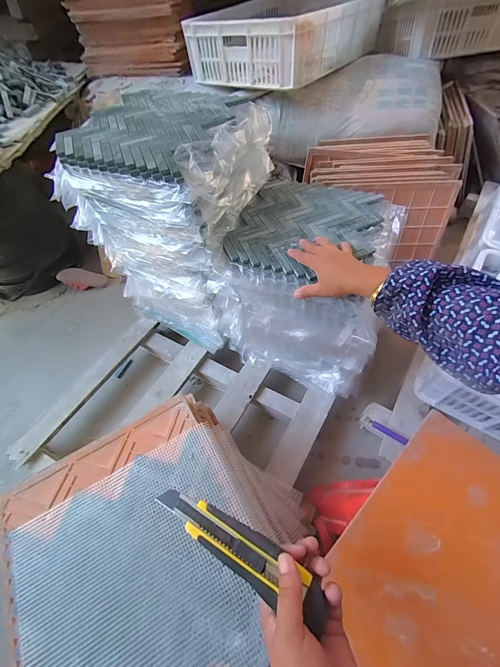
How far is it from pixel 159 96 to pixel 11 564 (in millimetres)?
755

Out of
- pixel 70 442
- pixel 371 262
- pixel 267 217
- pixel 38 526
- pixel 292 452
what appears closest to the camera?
pixel 38 526

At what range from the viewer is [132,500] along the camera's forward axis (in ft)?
1.301

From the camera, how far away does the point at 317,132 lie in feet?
2.734

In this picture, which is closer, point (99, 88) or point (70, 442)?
point (70, 442)

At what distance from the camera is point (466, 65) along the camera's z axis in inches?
45.31

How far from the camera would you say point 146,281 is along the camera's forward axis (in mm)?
634

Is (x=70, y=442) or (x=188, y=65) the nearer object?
(x=70, y=442)

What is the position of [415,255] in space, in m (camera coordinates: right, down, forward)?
(0.479, -0.225, 0.838)

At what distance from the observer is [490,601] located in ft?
1.030

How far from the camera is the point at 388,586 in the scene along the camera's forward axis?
325mm

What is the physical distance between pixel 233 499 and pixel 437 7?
4.590 feet

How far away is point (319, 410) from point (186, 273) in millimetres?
423

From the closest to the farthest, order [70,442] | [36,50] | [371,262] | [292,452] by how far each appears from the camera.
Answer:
1. [371,262]
2. [292,452]
3. [70,442]
4. [36,50]

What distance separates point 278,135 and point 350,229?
50.9 centimetres

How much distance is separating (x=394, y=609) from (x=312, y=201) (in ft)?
2.041

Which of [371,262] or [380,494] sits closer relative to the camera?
[380,494]

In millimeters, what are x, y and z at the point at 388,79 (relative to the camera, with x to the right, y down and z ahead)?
(395, -725, 827)

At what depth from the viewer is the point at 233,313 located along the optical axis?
23.10 inches

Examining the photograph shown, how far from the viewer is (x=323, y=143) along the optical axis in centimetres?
83.2

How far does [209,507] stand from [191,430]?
16.9cm

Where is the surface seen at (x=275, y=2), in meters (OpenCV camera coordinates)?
(0.083, -1.081, 0.946)

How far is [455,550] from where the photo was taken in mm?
339
